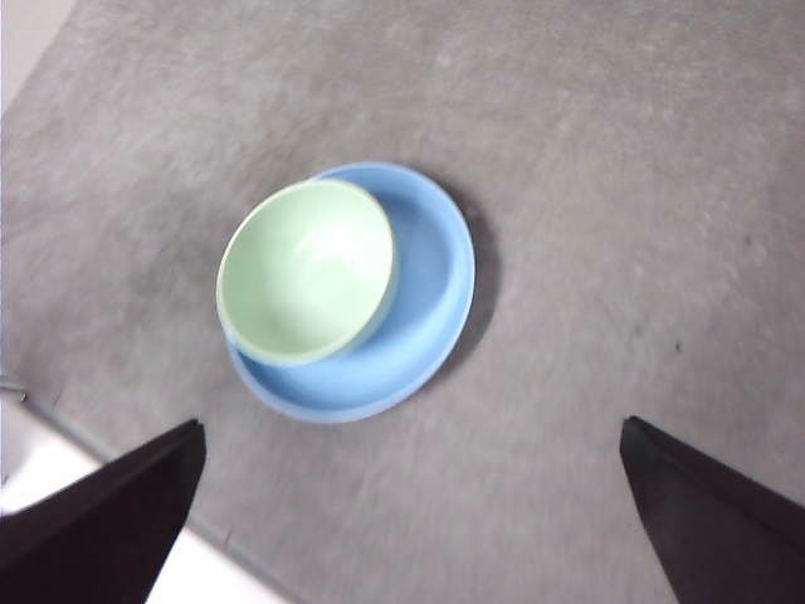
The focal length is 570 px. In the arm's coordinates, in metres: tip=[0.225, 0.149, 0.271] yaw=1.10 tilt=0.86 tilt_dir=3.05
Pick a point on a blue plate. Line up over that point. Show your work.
Blue plate: at (356, 384)
Going straight down, the gripper lands at: (576, 507)
Error right in the image ~ -0.140 m
Error up in the image ~ 0.081 m
Image right, in the arm's axes = (cos(yaw), sin(yaw)) = (cos(1.10), sin(1.10)) = (0.454, 0.891)
Image up, in the arm's axes = (-sin(yaw), cos(yaw)) = (-0.891, 0.454)
Move = error right * image right + error up * image up = -0.140 * (0.454, 0.891) + 0.081 * (-0.891, 0.454) = (-0.136, -0.088) m
New position = tip + move = (0.225, 0.149) + (-0.136, -0.088) = (0.089, 0.061) m
Length of the move = sqrt((-0.136)**2 + (-0.088)**2) = 0.162 m
Lined up before moving (within 0.02 m)? 0.162 >= 0.02, so no
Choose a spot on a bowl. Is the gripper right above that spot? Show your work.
Bowl: at (306, 273)
Going straight down, the gripper lands at: (576, 507)
Error right in the image ~ -0.181 m
Error up in the image ~ 0.168 m
Image right, in the arm's axes = (cos(yaw), sin(yaw)) = (cos(1.10), sin(1.10)) = (0.454, 0.891)
Image up, in the arm's axes = (-sin(yaw), cos(yaw)) = (-0.891, 0.454)
Move = error right * image right + error up * image up = -0.181 * (0.454, 0.891) + 0.168 * (-0.891, 0.454) = (-0.232, -0.085) m
New position = tip + move = (0.225, 0.149) + (-0.232, -0.085) = (-0.007, 0.064) m
Length of the move = sqrt((-0.232)**2 + (-0.085)**2) = 0.247 m
Lined up (within 0.02 m)? 0.247 >= 0.02, so no
